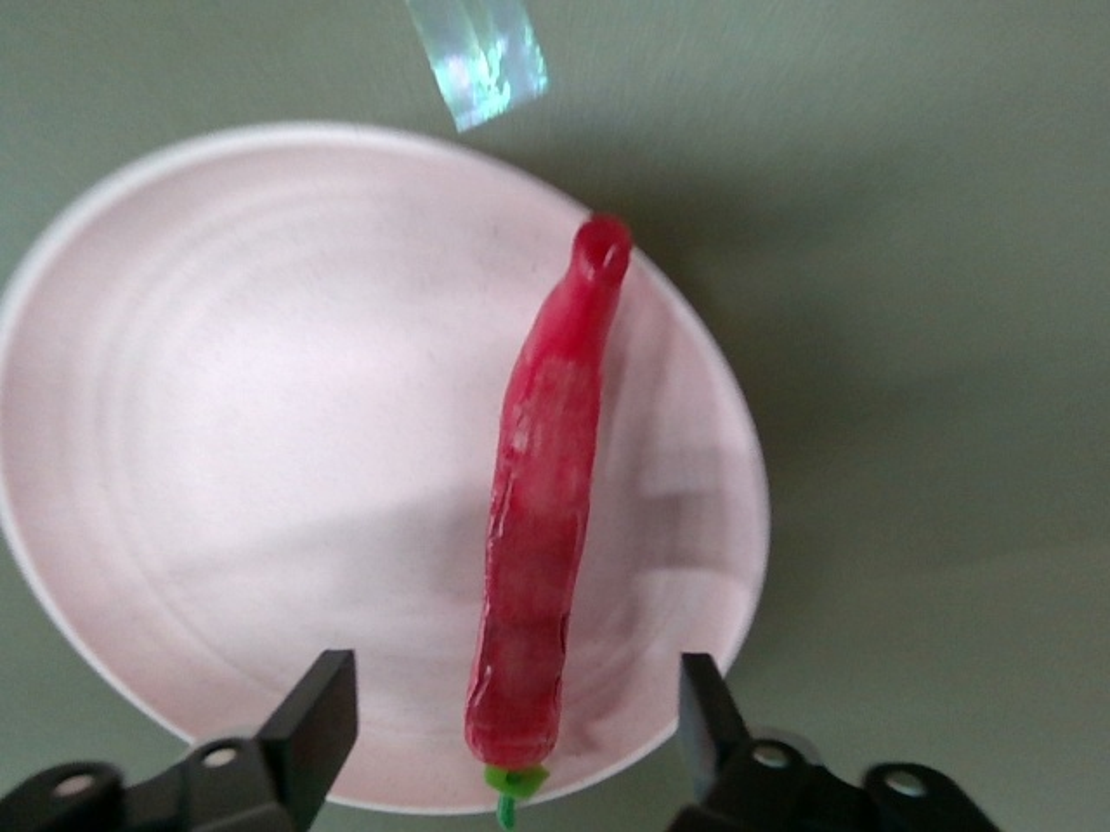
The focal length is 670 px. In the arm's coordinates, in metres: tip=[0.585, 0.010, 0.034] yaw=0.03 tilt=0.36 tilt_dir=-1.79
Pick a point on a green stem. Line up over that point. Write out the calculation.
Green stem: at (515, 782)
Spot straight below the gripper: (525, 639)
Offset right in the picture ≈ -0.005 m
Offset up in the picture ≈ -0.052 m
Picture right, in the arm's axes = (cos(yaw), sin(yaw)) = (cos(0.03), sin(0.03)) = (1.000, 0.030)
Picture up, in the arm's axes = (-sin(yaw), cos(yaw)) = (-0.030, 1.000)
Move = offset right · picture right + offset up · picture up = -0.005 · (1.000, 0.030) + (-0.052) · (-0.030, 1.000) = (-0.003, -0.052) m
Goal = tip + move = (0.585, 0.010) + (-0.003, -0.052) = (0.582, -0.042) m
Distance to move = √((-0.003)² + (-0.052)²) = 0.052 m
Lined up already (within 0.02 m)? 0.052 ≥ 0.02, so no
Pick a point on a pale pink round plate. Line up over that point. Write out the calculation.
Pale pink round plate: at (208, 434)
Spot straight below the gripper: (525, 639)
Offset right in the picture ≈ -0.087 m
Offset up in the picture ≈ 0.049 m
Picture right, in the arm's axes = (cos(yaw), sin(yaw)) = (cos(0.03), sin(0.03)) = (1.000, 0.030)
Picture up, in the arm's axes = (-sin(yaw), cos(yaw)) = (-0.030, 1.000)
Move = offset right · picture right + offset up · picture up = -0.087 · (1.000, 0.030) + 0.049 · (-0.030, 1.000) = (-0.088, 0.046) m
Goal = tip + move = (0.585, 0.010) + (-0.088, 0.046) = (0.497, 0.056) m
Distance to move = √((-0.088)² + 0.046²) = 0.099 m
Lined up already (within 0.02 m)? 0.099 ≥ 0.02, so no
